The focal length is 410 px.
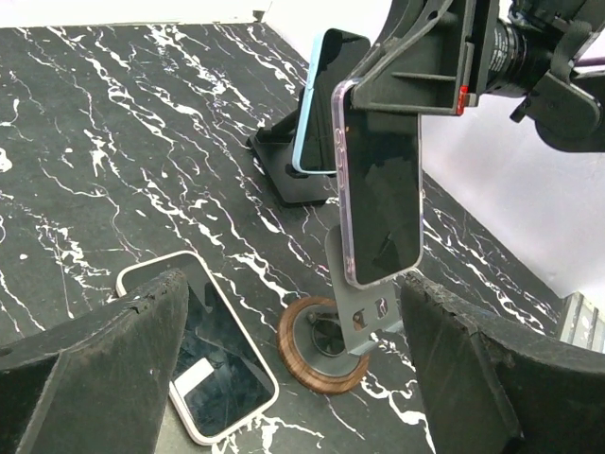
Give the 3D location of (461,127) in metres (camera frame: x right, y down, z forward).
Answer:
(0.252, -0.158, 0.649)

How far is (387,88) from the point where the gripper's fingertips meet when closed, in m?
0.178

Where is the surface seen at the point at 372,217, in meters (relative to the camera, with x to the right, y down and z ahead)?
(0.051, -0.007, 0.298)

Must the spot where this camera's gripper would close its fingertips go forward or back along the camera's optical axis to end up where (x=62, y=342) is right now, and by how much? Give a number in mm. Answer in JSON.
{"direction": "back", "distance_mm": 69}

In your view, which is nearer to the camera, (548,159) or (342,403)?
(342,403)

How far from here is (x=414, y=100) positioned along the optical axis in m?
0.286

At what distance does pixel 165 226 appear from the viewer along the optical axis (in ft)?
1.270

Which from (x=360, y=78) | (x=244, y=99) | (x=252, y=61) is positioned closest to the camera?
(x=360, y=78)

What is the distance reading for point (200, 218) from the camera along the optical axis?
41.2cm

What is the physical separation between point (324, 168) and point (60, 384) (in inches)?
16.25

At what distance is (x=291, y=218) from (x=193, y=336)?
193 millimetres

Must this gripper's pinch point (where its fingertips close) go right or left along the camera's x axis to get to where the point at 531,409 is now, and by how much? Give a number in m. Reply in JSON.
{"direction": "right", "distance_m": 0.041}

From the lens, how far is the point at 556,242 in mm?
633

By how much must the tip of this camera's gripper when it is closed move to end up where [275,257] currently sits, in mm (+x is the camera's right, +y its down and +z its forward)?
(-25, 13, 273)

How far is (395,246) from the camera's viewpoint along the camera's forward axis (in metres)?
0.315

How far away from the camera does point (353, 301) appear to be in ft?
1.035

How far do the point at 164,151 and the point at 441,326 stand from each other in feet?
1.319

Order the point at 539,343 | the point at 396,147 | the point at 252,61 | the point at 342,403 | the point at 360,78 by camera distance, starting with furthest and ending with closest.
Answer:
the point at 252,61
the point at 342,403
the point at 396,147
the point at 360,78
the point at 539,343

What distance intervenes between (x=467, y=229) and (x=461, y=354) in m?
0.580

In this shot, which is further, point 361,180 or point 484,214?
point 484,214

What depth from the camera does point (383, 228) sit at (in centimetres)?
30.5

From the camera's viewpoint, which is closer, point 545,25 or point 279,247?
point 545,25

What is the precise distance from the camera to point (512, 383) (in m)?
0.072

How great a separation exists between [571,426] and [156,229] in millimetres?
368

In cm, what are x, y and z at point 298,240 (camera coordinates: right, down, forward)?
(-0.5, 1.5, 45.3)

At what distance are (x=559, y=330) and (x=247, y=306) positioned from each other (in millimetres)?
466

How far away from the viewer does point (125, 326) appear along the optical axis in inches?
3.76
